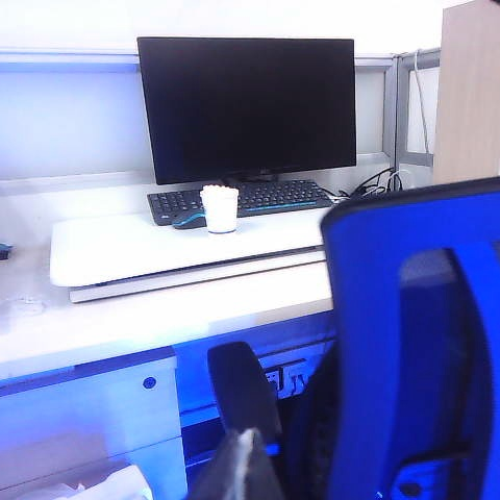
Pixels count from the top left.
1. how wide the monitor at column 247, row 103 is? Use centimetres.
31.9 centimetres.
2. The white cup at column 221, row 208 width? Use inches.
2.8 inches.
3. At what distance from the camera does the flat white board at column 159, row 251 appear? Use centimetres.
88.6 centimetres.
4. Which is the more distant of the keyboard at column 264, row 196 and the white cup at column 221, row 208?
The keyboard.
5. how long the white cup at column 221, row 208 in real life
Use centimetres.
10.0 centimetres.
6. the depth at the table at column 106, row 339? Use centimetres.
68.0 centimetres.
